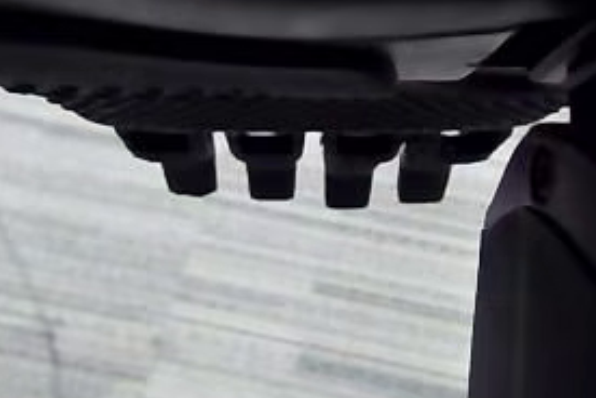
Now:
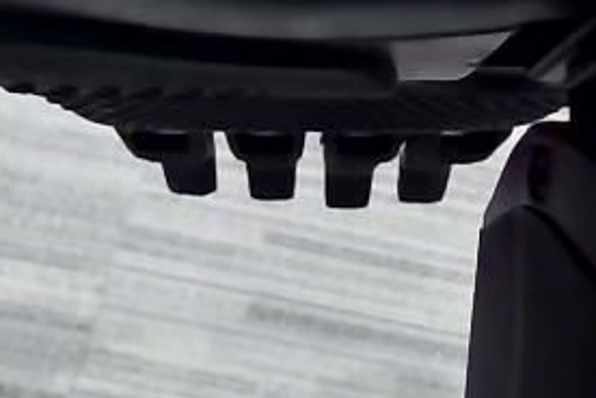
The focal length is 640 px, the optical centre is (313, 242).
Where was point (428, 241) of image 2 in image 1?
hidden
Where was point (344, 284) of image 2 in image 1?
[396, 336]
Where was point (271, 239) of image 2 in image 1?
[321, 289]
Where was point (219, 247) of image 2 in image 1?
[271, 299]
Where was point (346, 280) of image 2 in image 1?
[398, 332]
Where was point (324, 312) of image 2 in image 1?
[376, 365]
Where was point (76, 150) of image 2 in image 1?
[135, 203]
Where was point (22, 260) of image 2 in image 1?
[83, 312]
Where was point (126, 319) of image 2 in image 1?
[180, 370]
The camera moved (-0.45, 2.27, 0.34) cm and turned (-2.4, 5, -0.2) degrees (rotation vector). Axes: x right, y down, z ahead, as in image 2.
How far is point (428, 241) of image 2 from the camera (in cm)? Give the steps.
Same point in image 1: hidden, so can't triangulate
Estimated depth ~ 61.9 cm
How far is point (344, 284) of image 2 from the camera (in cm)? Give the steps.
Same point in image 1: (396, 336)
Lens distortion: small
Without the rotation = (396, 336) rotated by (2.4, -5, 0.2) degrees = (339, 308)
Disparity in y = 308 - 284 = 24 px
Pixels from centre = 308 - 242 = 66 px
Depth = (focal length * move down - pixels from centre * move ahead) / disparity = (640 * 2.27 - 66 * 0.34) / 24 = (1452.8 - 22.44) / 24 = 1430.36 / 24 = 59.6 cm
